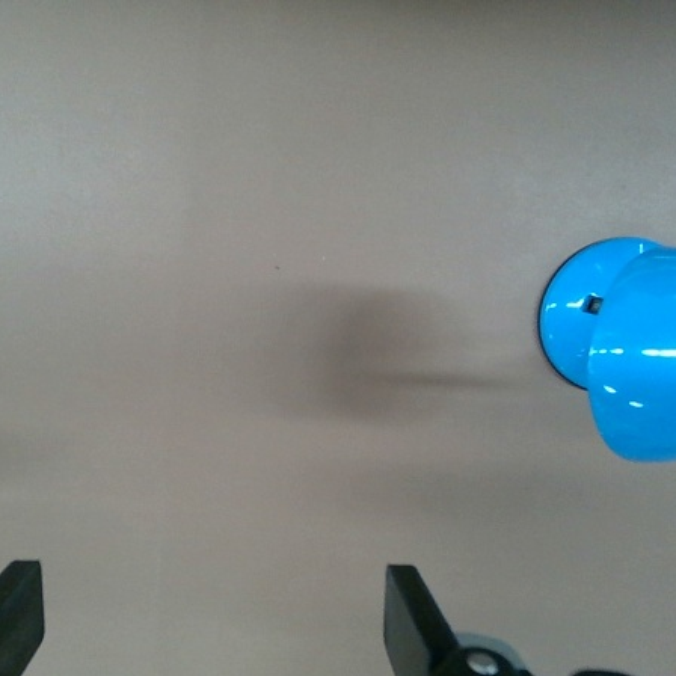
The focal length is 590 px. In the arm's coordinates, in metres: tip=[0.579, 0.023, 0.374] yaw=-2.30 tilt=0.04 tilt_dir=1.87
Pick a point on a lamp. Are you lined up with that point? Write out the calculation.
Lamp: pixel (646, 349)
Where the gripper would land: (250, 366)
Gap right in the picture ≈ 0.207 m
Gap up in the picture ≈ 0.045 m
Picture right, in the arm's axes = (cos(yaw), sin(yaw)) = (cos(-2.30), sin(-2.30)) = (-0.666, -0.746)
Picture up, in the arm's axes = (-sin(yaw), cos(yaw)) = (0.746, -0.666)
Move = gap right * picture right + gap up * picture up = 0.207 * (-0.666, -0.746) + 0.045 * (0.746, -0.666) = (-0.104, -0.184) m
Target = tip + move = (0.579, 0.023) + (-0.104, -0.184) = (0.475, -0.161) m
Length of the move = sqrt((-0.104)^2 + (-0.184)^2) = 0.211 m
Lined up (within 0.02 m)? 0.211 >= 0.02, so no
